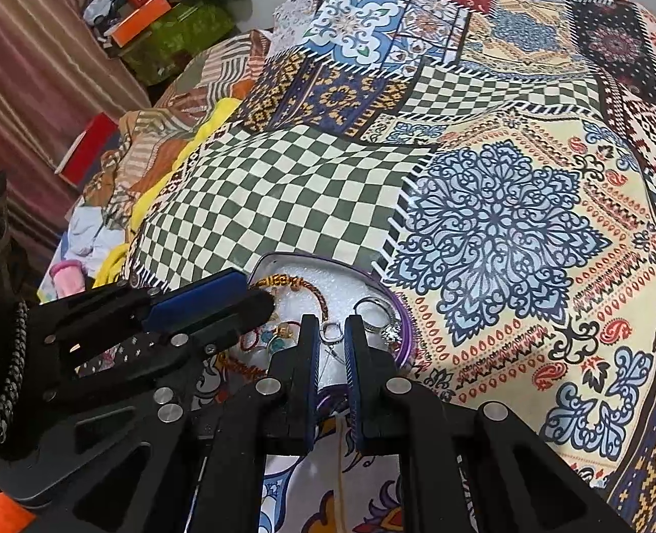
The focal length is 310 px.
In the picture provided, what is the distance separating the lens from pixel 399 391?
0.076m

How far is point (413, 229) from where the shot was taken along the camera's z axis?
186 mm

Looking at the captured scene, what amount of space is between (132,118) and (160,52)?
0.606 m

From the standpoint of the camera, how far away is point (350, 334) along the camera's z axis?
0.106m

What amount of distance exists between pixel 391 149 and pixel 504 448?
0.745 ft

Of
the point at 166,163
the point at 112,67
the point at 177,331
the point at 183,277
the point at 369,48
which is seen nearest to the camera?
the point at 177,331

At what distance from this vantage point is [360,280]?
0.162 meters

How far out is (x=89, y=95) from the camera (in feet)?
3.528

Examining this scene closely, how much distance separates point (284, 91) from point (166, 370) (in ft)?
1.049

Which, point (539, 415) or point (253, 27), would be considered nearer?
point (539, 415)

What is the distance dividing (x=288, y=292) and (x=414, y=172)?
0.114m

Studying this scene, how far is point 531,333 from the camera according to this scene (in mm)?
126

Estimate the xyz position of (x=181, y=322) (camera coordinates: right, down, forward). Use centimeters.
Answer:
(-6.2, 2.4, 12.2)

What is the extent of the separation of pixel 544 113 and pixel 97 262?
75.8cm

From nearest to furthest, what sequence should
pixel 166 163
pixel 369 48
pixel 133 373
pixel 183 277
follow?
pixel 133 373 < pixel 183 277 < pixel 369 48 < pixel 166 163

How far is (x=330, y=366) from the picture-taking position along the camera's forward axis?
0.149 meters

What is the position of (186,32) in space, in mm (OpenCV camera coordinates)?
(-633, -1028, 1000)

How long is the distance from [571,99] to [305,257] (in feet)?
0.828

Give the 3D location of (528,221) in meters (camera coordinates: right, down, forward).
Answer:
(0.115, -0.024, 0.152)

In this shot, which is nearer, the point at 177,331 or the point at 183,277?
the point at 177,331

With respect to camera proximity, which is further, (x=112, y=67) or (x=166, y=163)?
(x=112, y=67)

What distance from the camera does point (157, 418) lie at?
0.205 ft

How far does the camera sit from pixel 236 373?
0.530 feet
